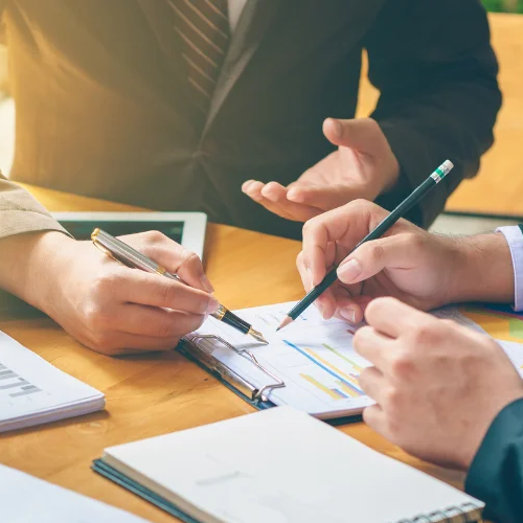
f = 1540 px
> How far is point (441, 379) to the clipboard at (244, 382) in centimetres? Number only.
14.5
> depth from camera for point (224, 381)
Use centimetres. Number only.
105.9
> How far back from the lens is the black pencil at (368, 239) in centimetres? Number only.
115.9
